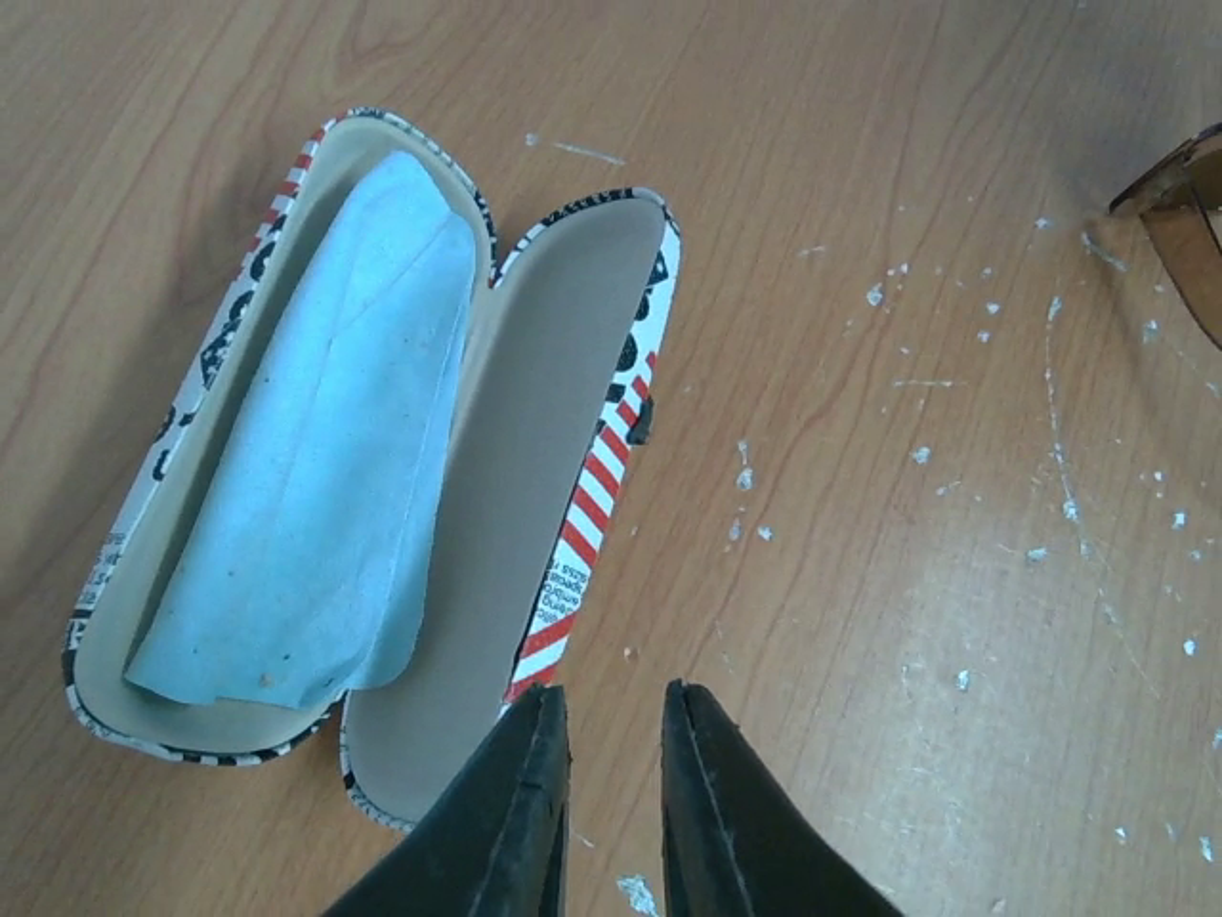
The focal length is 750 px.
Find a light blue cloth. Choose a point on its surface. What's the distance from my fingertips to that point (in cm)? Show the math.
Where the fingertips would meet: pixel (615, 734), depth ≈ 9.5 cm
Light blue cloth: pixel (294, 593), depth ≈ 17.4 cm
Forward = object depth - fingertip depth = 17.4 - 9.5 = 7.9 cm
Right of the fingertips ≈ -7.4 cm
Down from the fingertips ≈ -0.4 cm
Straight-line distance = √(forward² + right² + down²) = √(7.9² + (-7.4)² + (-0.4)²) = 10.8 cm
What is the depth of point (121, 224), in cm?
21.2
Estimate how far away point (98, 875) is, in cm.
16.7
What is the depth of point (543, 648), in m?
0.150
